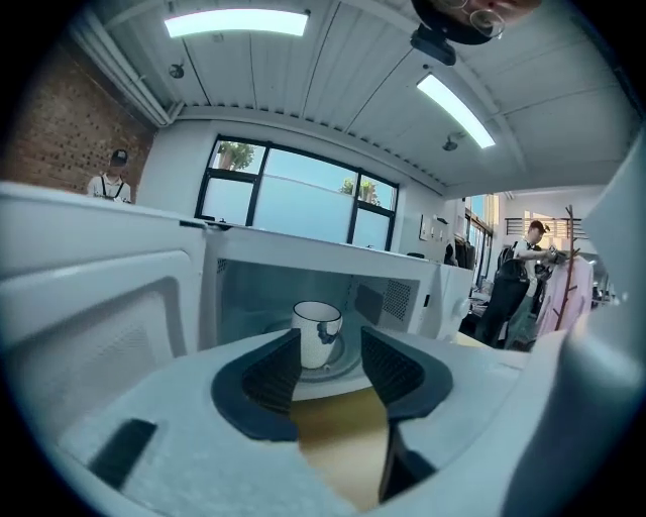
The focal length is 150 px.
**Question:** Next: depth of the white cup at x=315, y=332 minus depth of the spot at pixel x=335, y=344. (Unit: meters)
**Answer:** -0.105

